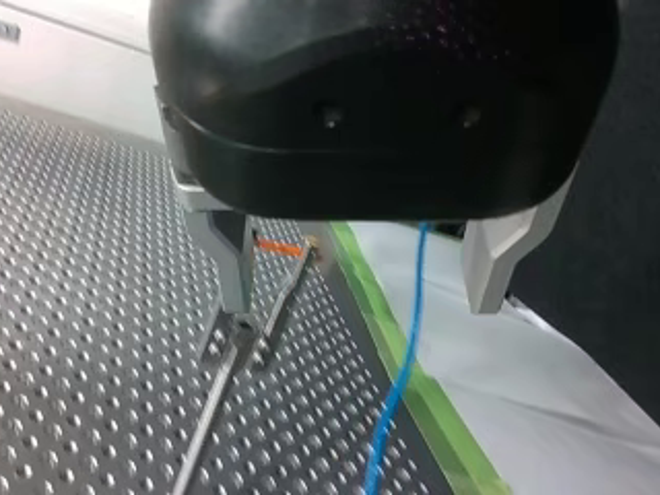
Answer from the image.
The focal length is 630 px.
Relative to the camera, is the spot at pixel column 1, row 73 nearer than the spot at pixel column 118, row 471?
1) Yes
2) No
2
What's the depth of the spot at pixel column 473, row 450 in this frame?
1) 18.6 inches
2) 74.4 inches
3) 37.3 inches
1
is the camera less than 6 inches away from the spot at pixel column 42, row 469
1) Yes
2) No
2
the spot at pixel column 586, row 364 or the spot at pixel column 112, row 347 nearer to camera
1) the spot at pixel column 112, row 347
2) the spot at pixel column 586, row 364
1
distance camera the spot at pixel column 38, row 454
1) 2.1 inches
2) 12.4 inches
3) 6.8 inches
4) 3.8 inches
2
